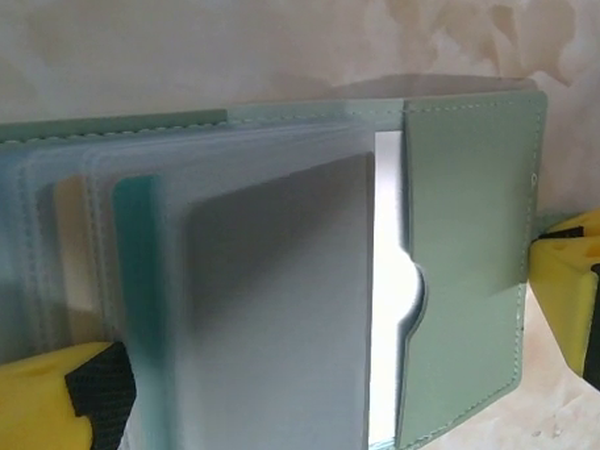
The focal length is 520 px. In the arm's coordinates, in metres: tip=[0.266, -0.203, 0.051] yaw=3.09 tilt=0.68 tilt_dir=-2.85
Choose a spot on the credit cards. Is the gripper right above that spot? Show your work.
Credit cards: at (275, 324)
Spot straight below the gripper: (292, 311)
Gap right in the picture ≈ -0.004 m
Gap up in the picture ≈ -0.002 m
Picture right, in the arm's axes = (cos(yaw), sin(yaw)) = (cos(3.09), sin(3.09)) = (-0.999, 0.052)
Picture up, in the arm's axes = (-sin(yaw), cos(yaw)) = (-0.052, -0.999)
Move = gap right × picture right + gap up × picture up = -0.004 × (-0.999, 0.052) + (-0.002) × (-0.052, -0.999) = (0.004, 0.002) m
New position = tip + move = (0.266, -0.203) + (0.004, 0.002) = (0.270, -0.201) m
Distance to move = √(0.004² + 0.002²) = 0.004 m
Lined up (within 0.02 m)? 0.004 < 0.02, so yes
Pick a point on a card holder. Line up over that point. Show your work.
Card holder: at (466, 245)
Spot straight below the gripper: (292, 311)
Gap right in the picture ≈ 0.060 m
Gap up in the picture ≈ 0.001 m
Picture right, in the arm's axes = (cos(yaw), sin(yaw)) = (cos(3.09), sin(3.09)) = (-0.999, 0.052)
Picture up, in the arm's axes = (-sin(yaw), cos(yaw)) = (-0.052, -0.999)
Move = gap right × picture right + gap up × picture up = 0.060 × (-0.999, 0.052) + 0.001 × (-0.052, -0.999) = (-0.060, 0.002) m
New position = tip + move = (0.266, -0.203) + (-0.060, 0.002) = (0.206, -0.201) m
Distance to move = √((-0.060)² + 0.002²) = 0.060 m
Lined up before the move (within 0.02 m)? 0.060 ≥ 0.02, so no
